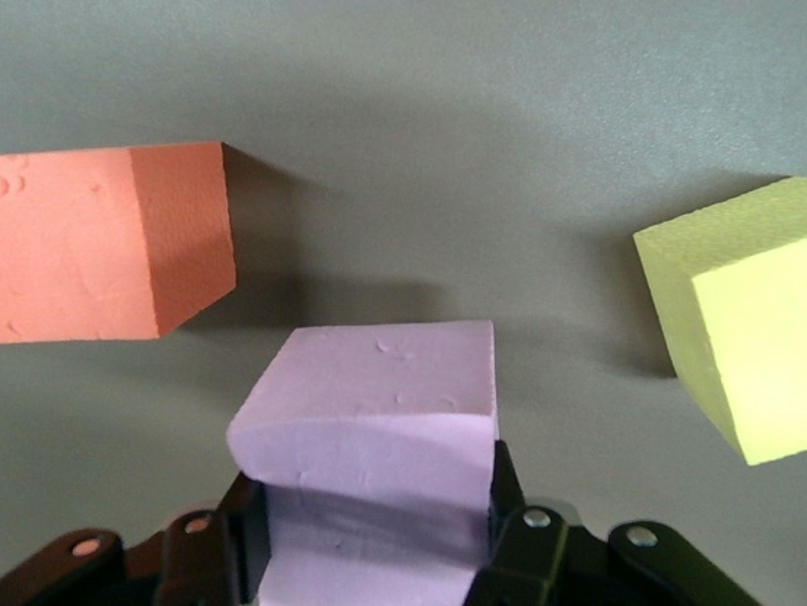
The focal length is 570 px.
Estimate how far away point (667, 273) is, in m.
0.177
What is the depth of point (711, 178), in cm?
20.0
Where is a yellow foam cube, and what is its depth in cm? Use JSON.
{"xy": [763, 278], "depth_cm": 15.0}
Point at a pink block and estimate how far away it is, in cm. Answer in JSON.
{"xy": [99, 241], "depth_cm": 16.7}
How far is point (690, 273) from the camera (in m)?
0.154
